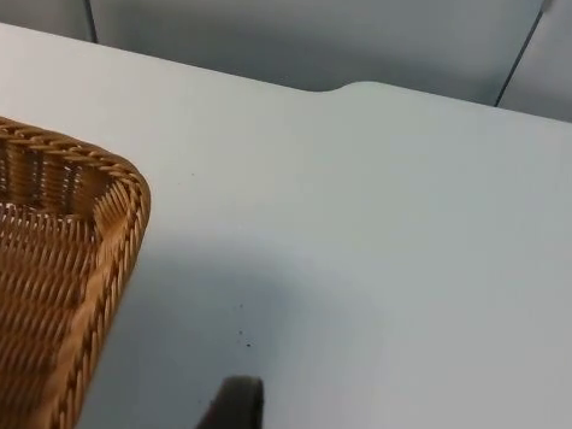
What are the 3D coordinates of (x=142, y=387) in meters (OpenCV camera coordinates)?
(-0.098, 0.118, 0.501)

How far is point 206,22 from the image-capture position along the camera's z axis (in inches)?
27.67

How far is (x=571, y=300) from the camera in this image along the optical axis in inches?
22.47

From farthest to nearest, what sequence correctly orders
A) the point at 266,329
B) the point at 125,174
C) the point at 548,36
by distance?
the point at 548,36 > the point at 266,329 > the point at 125,174

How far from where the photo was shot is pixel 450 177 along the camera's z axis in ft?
2.066

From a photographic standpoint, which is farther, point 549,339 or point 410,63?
point 410,63

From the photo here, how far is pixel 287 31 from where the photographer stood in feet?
2.271

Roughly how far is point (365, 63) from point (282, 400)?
0.348 meters

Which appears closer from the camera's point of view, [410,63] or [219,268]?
[219,268]

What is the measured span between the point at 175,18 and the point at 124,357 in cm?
34.7

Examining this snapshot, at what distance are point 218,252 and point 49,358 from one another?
0.485 feet

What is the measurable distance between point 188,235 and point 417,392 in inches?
8.23

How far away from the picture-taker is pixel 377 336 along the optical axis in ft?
1.765

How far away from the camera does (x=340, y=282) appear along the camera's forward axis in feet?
1.840

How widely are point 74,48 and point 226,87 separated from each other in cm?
14.3

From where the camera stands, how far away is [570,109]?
0.699 m

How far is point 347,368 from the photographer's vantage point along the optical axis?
522 millimetres

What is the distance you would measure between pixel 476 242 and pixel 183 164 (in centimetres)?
24.8

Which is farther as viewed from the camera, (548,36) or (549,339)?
(548,36)

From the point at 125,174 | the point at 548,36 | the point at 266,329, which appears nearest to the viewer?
the point at 125,174

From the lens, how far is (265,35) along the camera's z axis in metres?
0.702

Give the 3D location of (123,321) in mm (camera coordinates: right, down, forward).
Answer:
(-117, 77, 527)

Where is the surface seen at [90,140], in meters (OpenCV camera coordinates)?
(-0.162, -0.062, 0.616)
